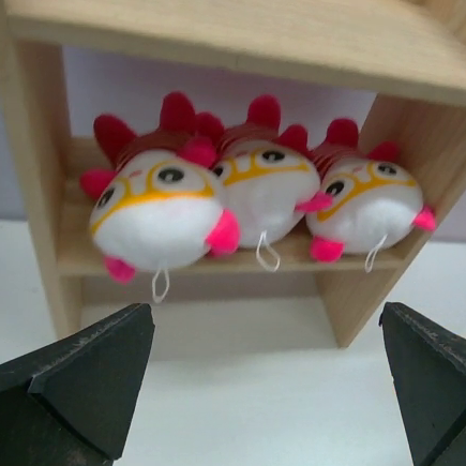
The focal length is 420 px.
Operator: As seen in the frame, on which horizontal side of the fingertips is the shelf board at (374,45)?
Robot: Right.
Operator: In the camera view, which way is the shelf board at (374,45) from the white-faced stuffed toy at (160,214): left or right?
Robot: Right.
Operator: Vertically in the frame, which direction is the white-faced stuffed toy at (160,214) from the shelf board at (374,45): down or up?
Robot: Down.
